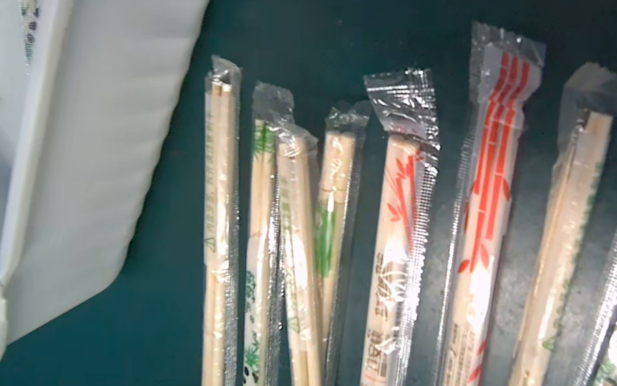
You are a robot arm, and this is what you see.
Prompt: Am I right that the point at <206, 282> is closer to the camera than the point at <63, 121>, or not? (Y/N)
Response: N

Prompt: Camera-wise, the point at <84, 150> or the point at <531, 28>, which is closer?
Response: point at <531, 28>

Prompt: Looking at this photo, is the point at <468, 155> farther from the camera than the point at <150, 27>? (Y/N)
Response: N

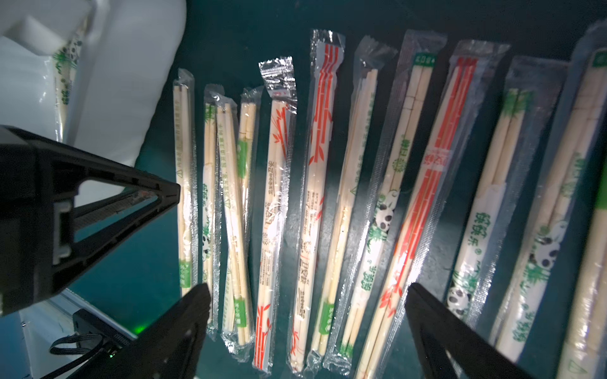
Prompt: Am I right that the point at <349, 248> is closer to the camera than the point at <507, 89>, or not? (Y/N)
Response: N

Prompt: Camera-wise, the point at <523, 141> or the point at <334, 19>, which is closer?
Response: point at <523, 141>

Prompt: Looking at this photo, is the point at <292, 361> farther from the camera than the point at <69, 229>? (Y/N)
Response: Y

